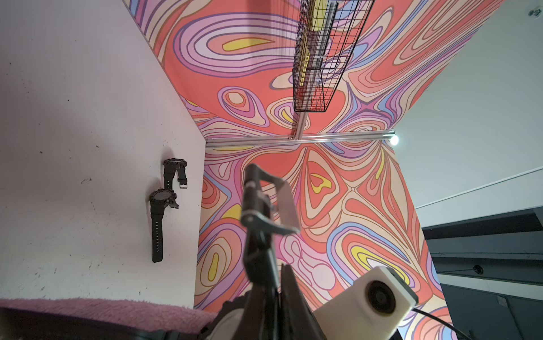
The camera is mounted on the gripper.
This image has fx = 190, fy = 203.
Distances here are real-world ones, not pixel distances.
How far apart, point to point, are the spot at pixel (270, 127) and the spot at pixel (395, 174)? 627 mm
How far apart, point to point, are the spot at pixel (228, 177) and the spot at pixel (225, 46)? 511 mm
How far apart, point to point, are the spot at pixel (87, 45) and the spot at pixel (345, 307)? 490 mm
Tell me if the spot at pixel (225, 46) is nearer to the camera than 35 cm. no
